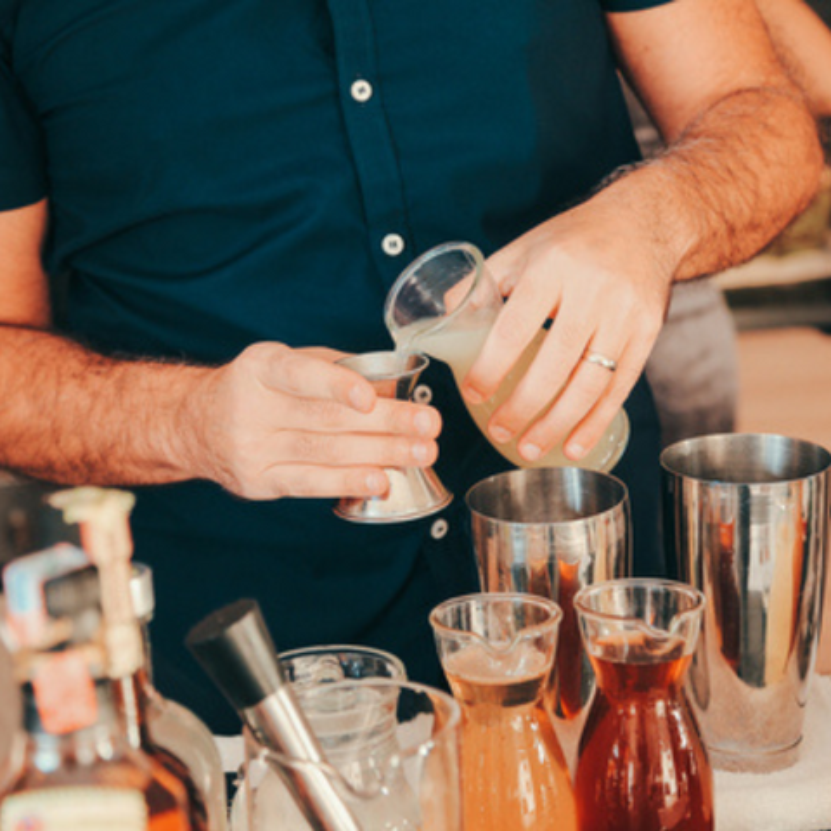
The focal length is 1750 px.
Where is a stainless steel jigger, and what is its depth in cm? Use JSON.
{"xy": [402, 480], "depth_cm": 78.8}
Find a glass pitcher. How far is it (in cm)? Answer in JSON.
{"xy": [459, 334], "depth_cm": 81.2}
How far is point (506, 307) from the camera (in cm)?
80.7
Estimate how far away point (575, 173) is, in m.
1.031
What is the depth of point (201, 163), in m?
0.969
